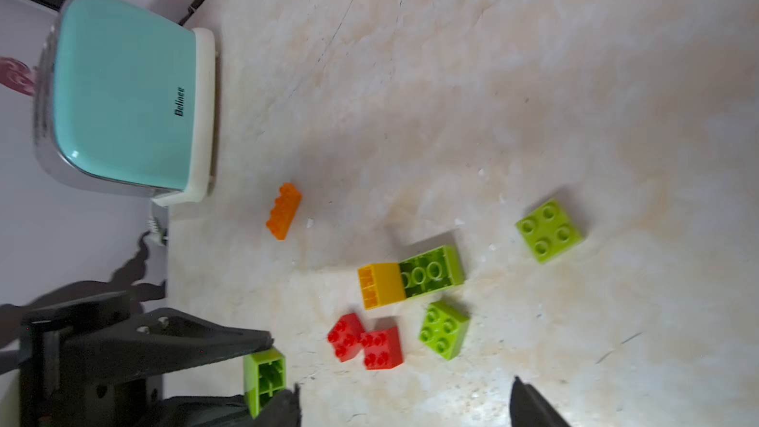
Question: If the orange brick located at (284, 210) started tipping sideways toward the long green brick located at (431, 268), which side of the orange brick located at (284, 210), right or left as the camera sees it, would need a brace?
Answer: right

Question: Suppose a check flags an error unless the orange brick located at (284, 210) sits right of the gripper from the camera's view. Would the check pass?
Answer: no

Question: Which side of the photo, bottom or top, should a crop start from so that the orange brick located at (284, 210) disappears before the yellow brick located at (380, 284)?
Answer: top

